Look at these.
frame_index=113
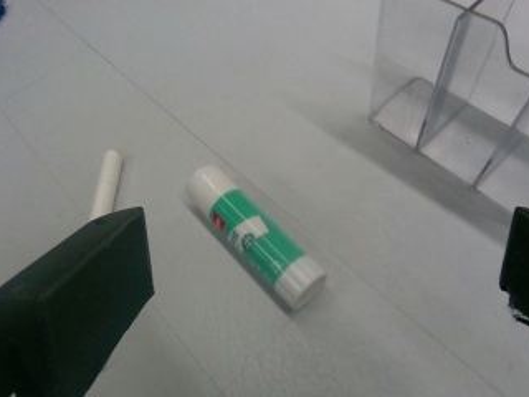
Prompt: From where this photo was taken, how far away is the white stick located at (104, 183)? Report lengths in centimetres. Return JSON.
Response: {"value_cm": 24.4}

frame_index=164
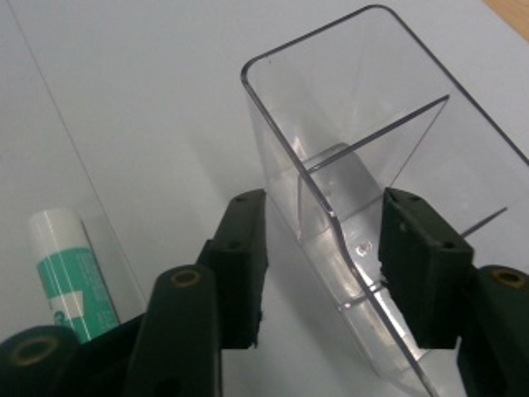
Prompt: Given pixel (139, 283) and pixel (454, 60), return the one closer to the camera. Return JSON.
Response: {"value": "pixel (139, 283)"}

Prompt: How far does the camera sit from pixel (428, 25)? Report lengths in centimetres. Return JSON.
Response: {"value_cm": 24.9}

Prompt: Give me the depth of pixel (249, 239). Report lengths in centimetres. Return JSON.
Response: {"value_cm": 7.9}

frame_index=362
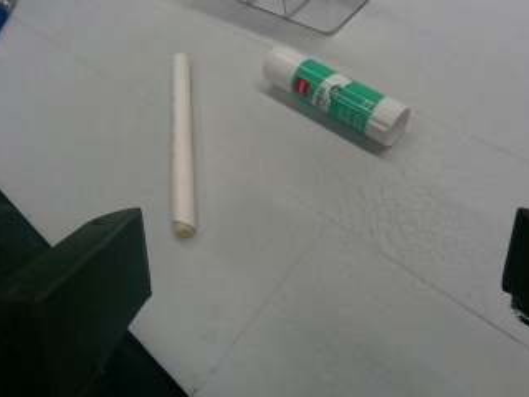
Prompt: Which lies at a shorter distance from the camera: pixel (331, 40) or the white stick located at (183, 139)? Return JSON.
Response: {"value": "white stick located at (183, 139)"}

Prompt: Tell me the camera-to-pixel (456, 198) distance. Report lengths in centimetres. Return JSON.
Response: {"value_cm": 18.6}

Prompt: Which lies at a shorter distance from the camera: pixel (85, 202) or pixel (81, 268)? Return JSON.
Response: {"value": "pixel (81, 268)"}

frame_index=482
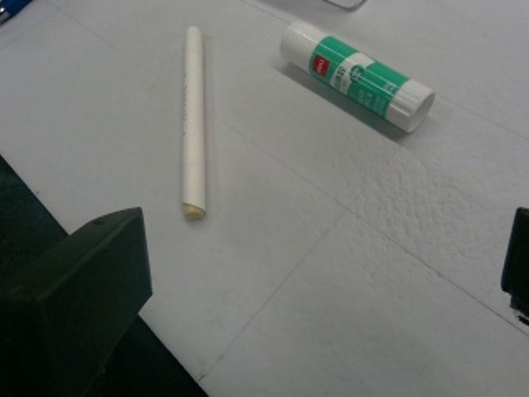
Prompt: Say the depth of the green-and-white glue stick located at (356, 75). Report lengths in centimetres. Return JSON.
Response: {"value_cm": 19.4}

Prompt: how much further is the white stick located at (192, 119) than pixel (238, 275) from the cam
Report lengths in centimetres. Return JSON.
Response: {"value_cm": 3.7}

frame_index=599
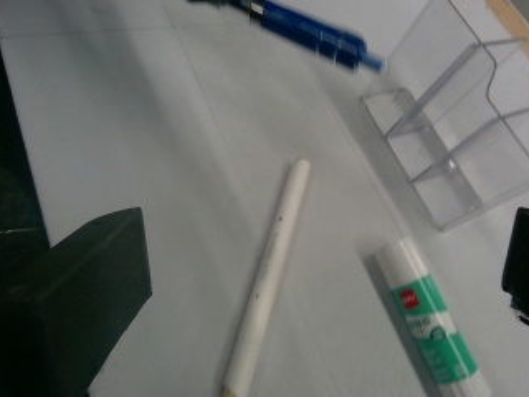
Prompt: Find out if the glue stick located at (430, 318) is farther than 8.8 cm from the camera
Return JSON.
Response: {"value": true}

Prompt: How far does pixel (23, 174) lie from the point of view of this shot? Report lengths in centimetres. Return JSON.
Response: {"value_cm": 20.5}

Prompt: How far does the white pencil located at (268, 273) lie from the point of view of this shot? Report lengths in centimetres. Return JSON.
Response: {"value_cm": 19.8}

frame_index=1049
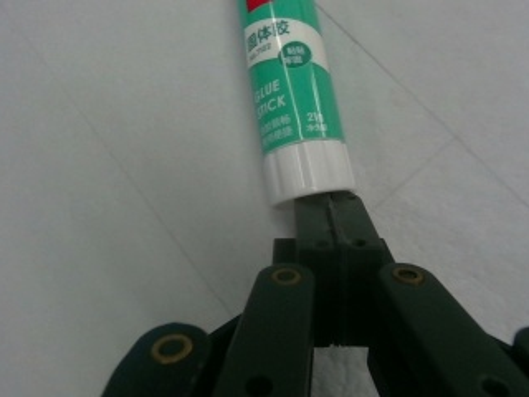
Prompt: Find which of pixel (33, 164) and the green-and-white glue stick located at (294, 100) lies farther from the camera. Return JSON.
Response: {"value": "pixel (33, 164)"}

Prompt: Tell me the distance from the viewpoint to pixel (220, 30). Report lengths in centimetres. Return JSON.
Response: {"value_cm": 13.4}

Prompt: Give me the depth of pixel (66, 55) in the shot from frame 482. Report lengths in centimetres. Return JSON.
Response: {"value_cm": 28.8}

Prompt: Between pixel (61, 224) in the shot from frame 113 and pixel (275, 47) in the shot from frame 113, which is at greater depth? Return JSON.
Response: {"value": "pixel (275, 47) in the shot from frame 113"}

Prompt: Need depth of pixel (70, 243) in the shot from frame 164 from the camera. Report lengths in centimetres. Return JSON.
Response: {"value_cm": 19.0}

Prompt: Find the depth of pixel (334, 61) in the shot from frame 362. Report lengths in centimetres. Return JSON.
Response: {"value_cm": 25.3}

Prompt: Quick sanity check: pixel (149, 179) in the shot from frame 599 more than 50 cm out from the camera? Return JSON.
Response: {"value": false}

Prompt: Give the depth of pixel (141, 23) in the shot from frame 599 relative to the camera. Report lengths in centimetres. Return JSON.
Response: {"value_cm": 26.3}

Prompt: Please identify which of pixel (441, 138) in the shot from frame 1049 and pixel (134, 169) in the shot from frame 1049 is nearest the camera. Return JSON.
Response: {"value": "pixel (441, 138) in the shot from frame 1049"}

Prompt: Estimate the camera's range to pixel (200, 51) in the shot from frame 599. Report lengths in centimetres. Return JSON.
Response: {"value_cm": 26.7}

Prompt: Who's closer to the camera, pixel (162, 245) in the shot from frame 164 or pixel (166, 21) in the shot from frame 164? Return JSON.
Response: {"value": "pixel (162, 245) in the shot from frame 164"}

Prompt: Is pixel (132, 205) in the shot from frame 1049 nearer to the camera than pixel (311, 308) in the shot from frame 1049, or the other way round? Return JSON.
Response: {"value": "pixel (311, 308) in the shot from frame 1049"}

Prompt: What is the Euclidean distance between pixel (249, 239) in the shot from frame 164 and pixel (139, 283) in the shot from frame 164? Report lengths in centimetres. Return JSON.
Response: {"value_cm": 14.4}

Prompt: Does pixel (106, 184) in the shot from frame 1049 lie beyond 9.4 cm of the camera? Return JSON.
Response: {"value": true}

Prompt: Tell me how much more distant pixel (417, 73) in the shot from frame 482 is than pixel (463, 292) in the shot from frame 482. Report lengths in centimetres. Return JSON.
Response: {"value_cm": 5.9}

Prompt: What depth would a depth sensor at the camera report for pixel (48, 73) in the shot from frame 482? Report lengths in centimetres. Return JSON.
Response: {"value_cm": 28.2}

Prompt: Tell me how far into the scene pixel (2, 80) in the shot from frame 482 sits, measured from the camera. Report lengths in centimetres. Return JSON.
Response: {"value_cm": 28.8}

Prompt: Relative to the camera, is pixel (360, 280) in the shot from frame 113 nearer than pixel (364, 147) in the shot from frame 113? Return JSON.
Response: {"value": true}

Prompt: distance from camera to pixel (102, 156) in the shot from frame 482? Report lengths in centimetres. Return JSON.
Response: {"value_cm": 23.5}

